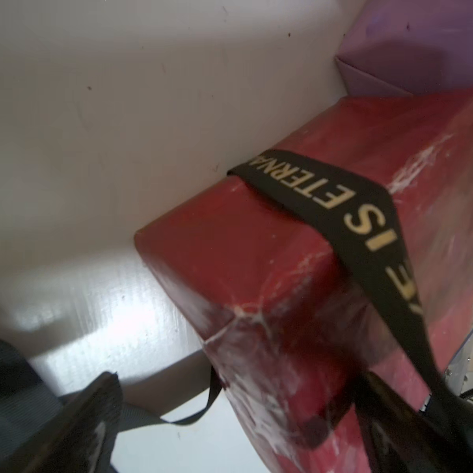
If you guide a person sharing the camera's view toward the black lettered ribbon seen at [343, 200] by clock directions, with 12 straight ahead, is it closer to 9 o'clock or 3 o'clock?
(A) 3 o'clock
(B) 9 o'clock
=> A
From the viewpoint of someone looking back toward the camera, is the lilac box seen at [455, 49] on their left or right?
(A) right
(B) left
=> B
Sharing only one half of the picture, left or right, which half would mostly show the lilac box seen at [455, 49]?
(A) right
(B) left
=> A
